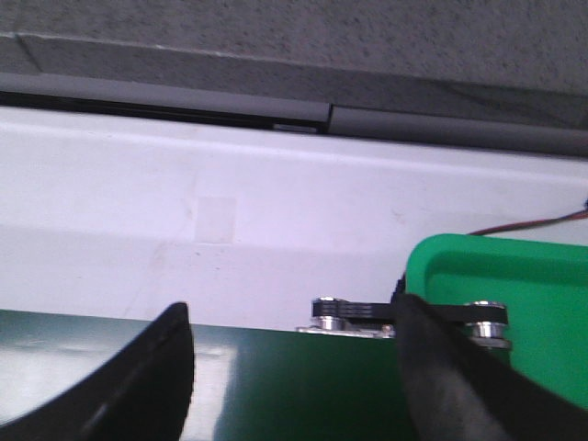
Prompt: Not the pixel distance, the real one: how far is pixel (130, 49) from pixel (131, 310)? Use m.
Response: Best guess: 0.18 metres.

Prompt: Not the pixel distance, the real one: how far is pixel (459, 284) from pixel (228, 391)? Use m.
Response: Best guess: 0.20 metres.

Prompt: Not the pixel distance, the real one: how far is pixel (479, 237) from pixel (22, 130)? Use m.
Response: Best guess: 0.37 metres.

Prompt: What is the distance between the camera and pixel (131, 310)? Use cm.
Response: Somewhere near 32 centimetres.

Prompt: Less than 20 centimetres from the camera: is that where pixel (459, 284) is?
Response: no

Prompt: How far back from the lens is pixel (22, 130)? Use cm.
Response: Estimated at 38 centimetres.

